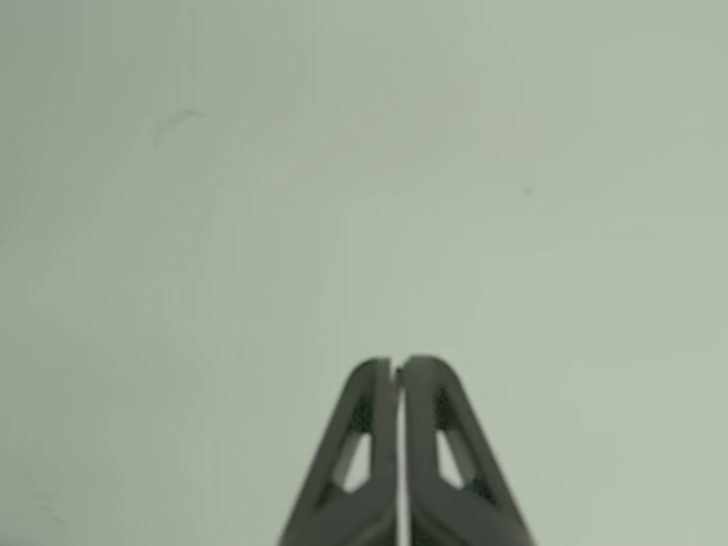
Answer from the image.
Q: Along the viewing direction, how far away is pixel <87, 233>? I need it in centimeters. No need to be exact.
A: 61 centimeters
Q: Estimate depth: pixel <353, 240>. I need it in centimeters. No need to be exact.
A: 60 centimeters
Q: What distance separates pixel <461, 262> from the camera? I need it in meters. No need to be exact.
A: 0.61 meters
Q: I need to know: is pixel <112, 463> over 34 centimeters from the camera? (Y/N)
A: Y
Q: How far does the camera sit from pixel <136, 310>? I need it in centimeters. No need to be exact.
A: 64 centimeters
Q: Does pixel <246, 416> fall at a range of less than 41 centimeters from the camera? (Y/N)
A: N
